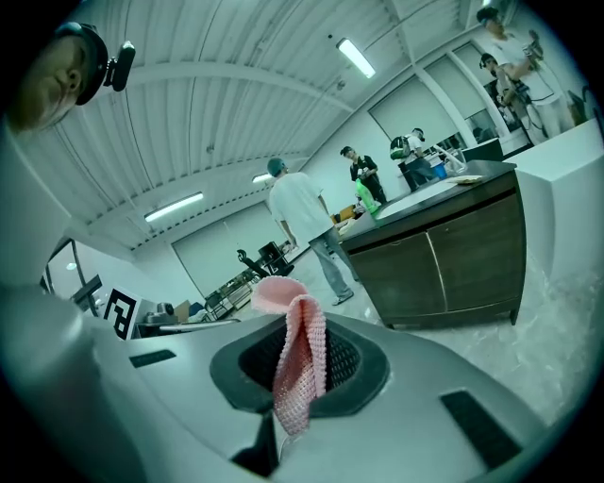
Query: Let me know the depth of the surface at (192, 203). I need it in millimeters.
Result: 2997 millimeters.
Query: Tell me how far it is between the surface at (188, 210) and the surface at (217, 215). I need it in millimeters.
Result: 1006 millimeters.
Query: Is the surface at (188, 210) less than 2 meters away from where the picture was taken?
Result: No.
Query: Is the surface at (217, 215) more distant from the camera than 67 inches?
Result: Yes.
